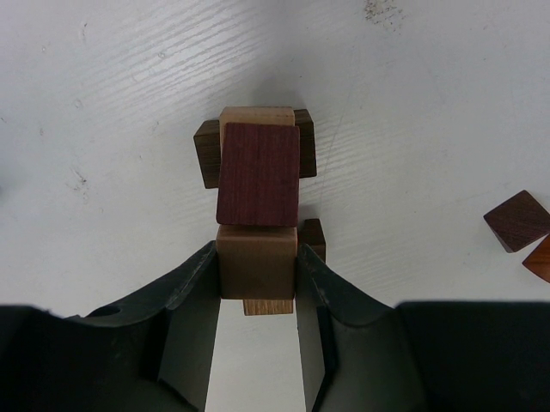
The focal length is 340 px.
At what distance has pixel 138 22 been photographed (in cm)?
16.7

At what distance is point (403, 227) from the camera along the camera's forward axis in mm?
225

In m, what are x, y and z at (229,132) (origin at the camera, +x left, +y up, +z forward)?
(0.016, 0.031, 0.131)

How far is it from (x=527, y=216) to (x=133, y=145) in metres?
0.25

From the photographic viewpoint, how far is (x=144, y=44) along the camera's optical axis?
17.2 cm

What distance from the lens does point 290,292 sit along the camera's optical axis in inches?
5.31

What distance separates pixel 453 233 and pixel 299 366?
0.17 metres

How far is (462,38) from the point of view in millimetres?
171

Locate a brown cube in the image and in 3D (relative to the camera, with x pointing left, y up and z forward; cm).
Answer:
(256,273), at (0.6, -2.4, 13.0)

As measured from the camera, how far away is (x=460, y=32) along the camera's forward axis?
17.0cm

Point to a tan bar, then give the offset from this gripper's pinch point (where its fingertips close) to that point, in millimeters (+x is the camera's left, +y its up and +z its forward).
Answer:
(256, 116), offset (0, 55, -17)

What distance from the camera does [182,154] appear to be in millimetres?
200

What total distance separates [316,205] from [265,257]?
9.8 centimetres

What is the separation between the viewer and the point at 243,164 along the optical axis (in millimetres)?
127

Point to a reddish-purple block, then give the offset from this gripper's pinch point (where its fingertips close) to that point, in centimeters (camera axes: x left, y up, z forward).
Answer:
[259, 174], offset (-0.1, 3.1, -2.4)

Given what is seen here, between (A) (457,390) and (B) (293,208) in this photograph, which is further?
(B) (293,208)

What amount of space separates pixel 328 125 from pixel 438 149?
0.07m

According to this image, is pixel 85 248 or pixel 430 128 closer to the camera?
pixel 430 128

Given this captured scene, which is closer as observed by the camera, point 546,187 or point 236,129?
point 236,129

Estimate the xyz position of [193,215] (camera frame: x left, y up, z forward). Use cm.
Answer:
(5.1, -0.2, 22.0)
